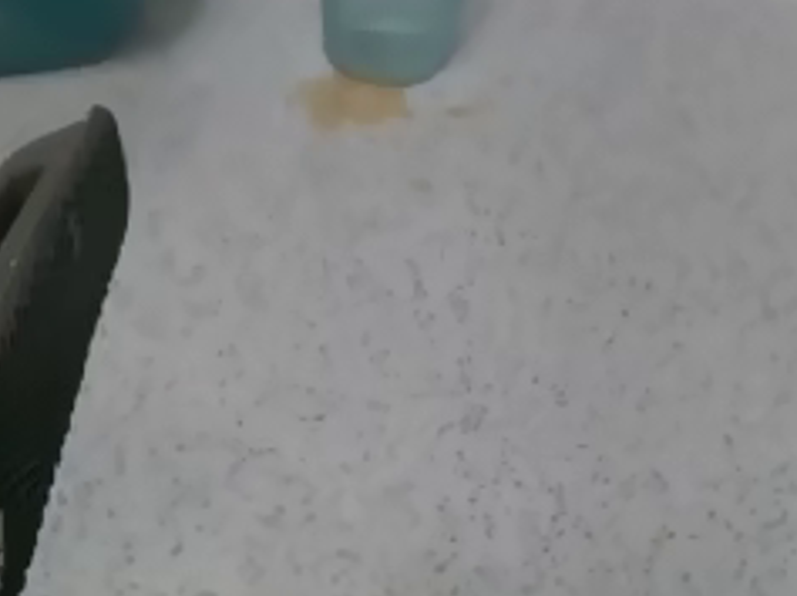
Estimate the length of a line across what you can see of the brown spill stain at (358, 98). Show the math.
Real span ≈ 5.2 cm
Edges: (305, 106), (401, 92)
Span in pixels = √((401 − 305)² + (106 − 92)²) = 97 px
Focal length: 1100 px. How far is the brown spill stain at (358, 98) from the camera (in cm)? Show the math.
Depth = focal length × real span / span in pixels = 1100 × 5.2 / 97 = 59.0 cm
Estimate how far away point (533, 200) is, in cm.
52.8
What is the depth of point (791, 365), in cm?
46.7
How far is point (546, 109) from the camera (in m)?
0.580
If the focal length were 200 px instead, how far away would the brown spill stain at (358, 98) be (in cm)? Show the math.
Depth = focal length × real span / span in pixels = 200 × 5.2 / 97 = 10.7 cm
